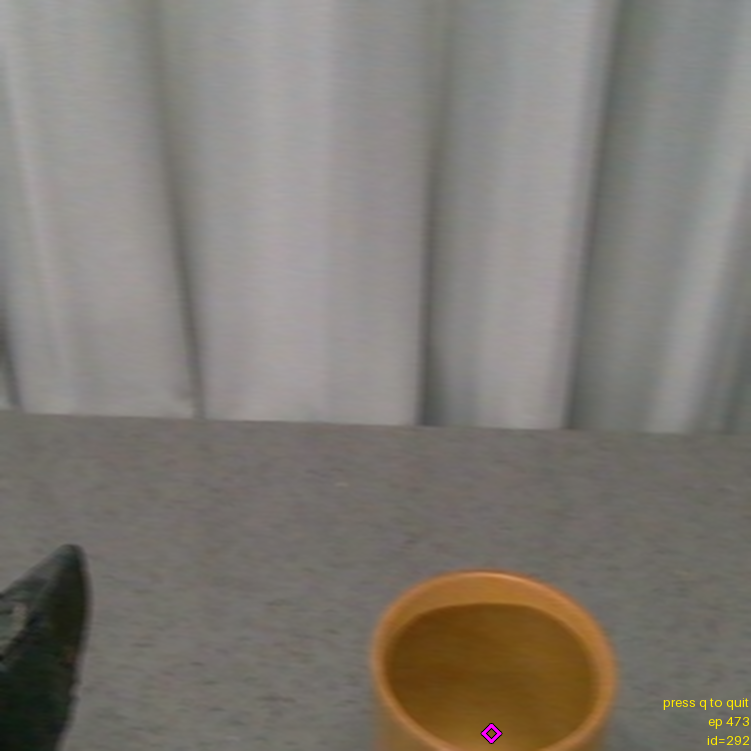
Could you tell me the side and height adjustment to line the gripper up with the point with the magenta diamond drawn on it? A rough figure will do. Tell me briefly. You'd go 0.05 m right and 0.23 m down.
